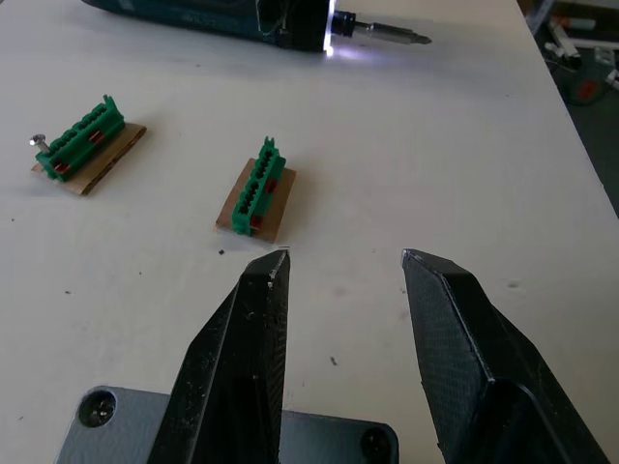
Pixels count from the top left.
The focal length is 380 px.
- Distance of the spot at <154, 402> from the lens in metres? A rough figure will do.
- 0.09 metres
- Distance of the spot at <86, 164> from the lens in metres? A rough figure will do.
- 0.19 metres
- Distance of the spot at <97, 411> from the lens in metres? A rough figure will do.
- 0.09 metres
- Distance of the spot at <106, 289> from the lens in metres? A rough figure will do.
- 0.16 metres
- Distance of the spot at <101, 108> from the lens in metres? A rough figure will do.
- 0.19 metres
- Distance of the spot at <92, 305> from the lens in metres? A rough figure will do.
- 0.15 metres
